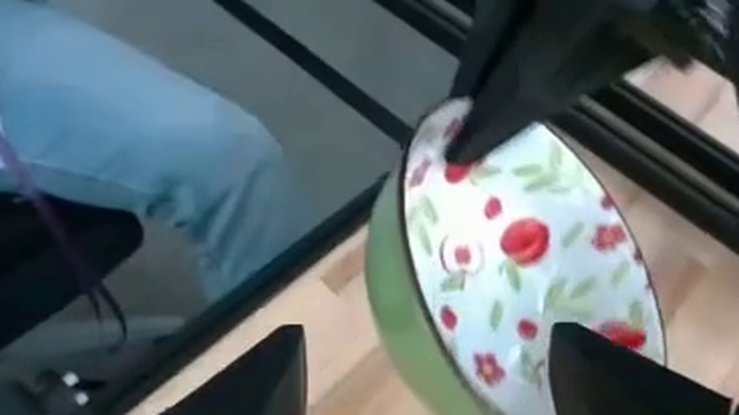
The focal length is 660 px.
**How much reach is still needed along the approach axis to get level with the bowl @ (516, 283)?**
The bowl @ (516, 283): 0.135 metres.

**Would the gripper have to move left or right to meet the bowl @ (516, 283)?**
Going by the photo, right.

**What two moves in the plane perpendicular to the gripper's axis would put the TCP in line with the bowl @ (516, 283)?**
It's 0.040 metres to the right and 0.045 metres down in the gripper's frame.

